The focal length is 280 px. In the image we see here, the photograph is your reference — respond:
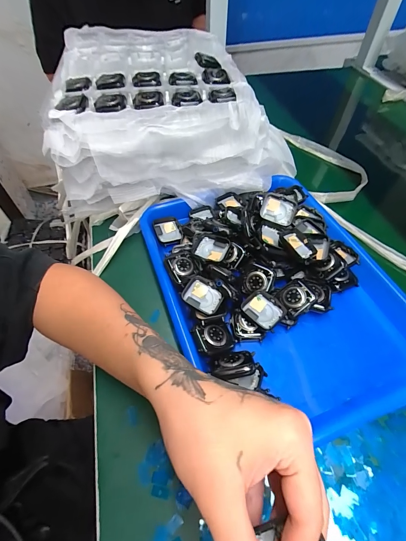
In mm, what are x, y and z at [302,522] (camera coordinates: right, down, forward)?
(50, 127, 140)

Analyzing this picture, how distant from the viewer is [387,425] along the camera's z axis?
0.850 feet

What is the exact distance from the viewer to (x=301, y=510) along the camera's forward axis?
0.463ft

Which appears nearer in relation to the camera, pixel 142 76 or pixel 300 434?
pixel 300 434

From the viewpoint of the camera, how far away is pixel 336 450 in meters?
0.249

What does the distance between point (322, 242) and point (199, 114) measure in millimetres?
221

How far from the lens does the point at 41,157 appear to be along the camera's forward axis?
1.396 m

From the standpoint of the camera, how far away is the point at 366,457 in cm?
24.7

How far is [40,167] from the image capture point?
1.417 m

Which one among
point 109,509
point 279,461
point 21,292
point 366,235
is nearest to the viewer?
point 279,461

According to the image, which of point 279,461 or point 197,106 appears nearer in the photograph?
point 279,461

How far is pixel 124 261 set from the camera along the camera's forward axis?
392mm

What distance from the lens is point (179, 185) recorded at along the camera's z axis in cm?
40.4

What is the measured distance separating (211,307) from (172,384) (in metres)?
0.136

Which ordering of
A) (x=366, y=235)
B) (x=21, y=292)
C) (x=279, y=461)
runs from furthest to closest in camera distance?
(x=366, y=235), (x=21, y=292), (x=279, y=461)

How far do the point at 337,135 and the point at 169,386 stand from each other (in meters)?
0.984

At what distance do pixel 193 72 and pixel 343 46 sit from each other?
1.270 m

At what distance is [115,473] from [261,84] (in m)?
0.966

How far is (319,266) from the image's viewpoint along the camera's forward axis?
0.325 m

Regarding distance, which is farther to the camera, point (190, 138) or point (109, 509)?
point (190, 138)

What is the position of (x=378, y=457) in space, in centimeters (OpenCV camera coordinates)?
(15.5, 16.5, 24.6)

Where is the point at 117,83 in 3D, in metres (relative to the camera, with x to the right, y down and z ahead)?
(-0.115, -0.252, 0.375)

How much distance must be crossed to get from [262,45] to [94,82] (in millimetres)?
1106
